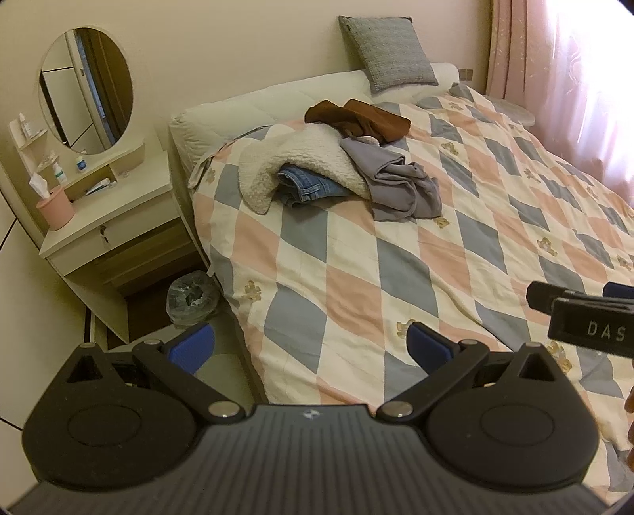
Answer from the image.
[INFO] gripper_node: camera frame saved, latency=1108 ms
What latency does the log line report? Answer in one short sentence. The log line reports a latency of 1108 ms.
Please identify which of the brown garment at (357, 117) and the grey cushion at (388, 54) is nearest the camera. the brown garment
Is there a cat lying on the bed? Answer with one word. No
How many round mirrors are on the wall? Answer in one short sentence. There is one round mirror on the wall.
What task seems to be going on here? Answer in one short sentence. It looks like clothes piled on a bed are about to be sorted or tidied up.
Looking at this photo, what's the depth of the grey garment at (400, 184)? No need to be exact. 70 centimeters
